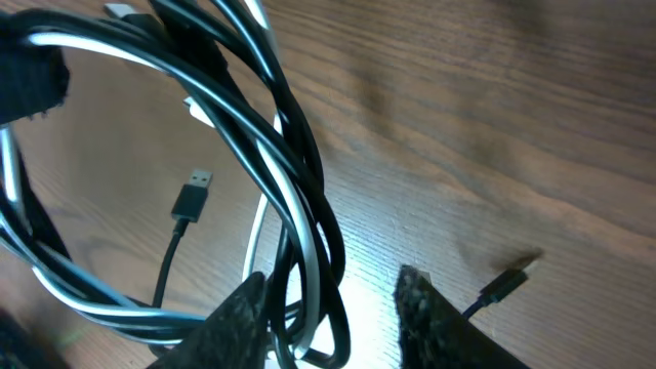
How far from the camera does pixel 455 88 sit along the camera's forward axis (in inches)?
9.10

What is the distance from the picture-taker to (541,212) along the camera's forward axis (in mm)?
215

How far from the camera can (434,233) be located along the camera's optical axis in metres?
0.241

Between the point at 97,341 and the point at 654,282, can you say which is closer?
the point at 654,282

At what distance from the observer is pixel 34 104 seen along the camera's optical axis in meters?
0.093

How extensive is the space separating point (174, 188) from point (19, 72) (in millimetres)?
254

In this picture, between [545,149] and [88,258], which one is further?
[88,258]

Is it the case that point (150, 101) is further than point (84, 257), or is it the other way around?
point (84, 257)

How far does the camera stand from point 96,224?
1.233 feet

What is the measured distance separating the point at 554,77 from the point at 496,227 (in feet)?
0.337

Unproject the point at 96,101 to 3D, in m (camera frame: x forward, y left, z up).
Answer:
(0.367, 0.254, 0.090)

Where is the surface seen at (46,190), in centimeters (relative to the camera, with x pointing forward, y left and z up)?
(40.7, 34.5, -0.9)

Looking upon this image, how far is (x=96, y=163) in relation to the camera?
371 millimetres

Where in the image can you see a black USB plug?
[195,195]

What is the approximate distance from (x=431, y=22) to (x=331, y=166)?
12.8 centimetres

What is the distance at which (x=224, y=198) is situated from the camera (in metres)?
0.307

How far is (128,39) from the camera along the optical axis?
79mm

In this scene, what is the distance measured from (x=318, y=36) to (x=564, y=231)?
0.225 meters
